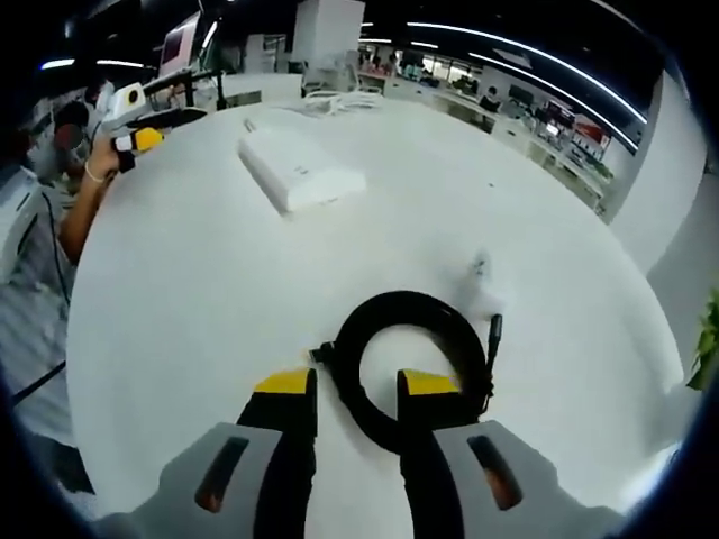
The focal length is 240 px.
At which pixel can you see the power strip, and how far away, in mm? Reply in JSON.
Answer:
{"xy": [294, 173], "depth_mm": 233}

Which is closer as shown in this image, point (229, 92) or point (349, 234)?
point (349, 234)

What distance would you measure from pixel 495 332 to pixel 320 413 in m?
0.122

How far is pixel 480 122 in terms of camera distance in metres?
2.399

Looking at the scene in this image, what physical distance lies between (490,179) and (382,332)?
1.407 feet

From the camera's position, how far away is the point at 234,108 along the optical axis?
1.907ft

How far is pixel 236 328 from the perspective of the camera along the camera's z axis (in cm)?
14.7

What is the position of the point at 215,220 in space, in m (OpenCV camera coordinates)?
(-0.150, -0.050, 0.214)

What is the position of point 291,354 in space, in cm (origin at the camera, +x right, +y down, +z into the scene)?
(-4.3, 5.6, 14.4)

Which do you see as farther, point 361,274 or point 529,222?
point 529,222

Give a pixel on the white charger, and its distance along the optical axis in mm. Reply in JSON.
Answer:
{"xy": [483, 286], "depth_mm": 144}

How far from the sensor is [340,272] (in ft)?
0.641

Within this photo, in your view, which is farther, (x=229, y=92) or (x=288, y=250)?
(x=229, y=92)

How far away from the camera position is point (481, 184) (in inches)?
14.99

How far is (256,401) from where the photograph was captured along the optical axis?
77mm

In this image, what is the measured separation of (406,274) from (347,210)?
0.324 ft

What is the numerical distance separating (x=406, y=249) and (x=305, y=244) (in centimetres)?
9.5

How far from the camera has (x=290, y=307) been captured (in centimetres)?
16.7

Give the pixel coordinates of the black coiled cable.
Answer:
[411, 352]

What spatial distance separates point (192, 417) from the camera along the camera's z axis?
9.9 cm
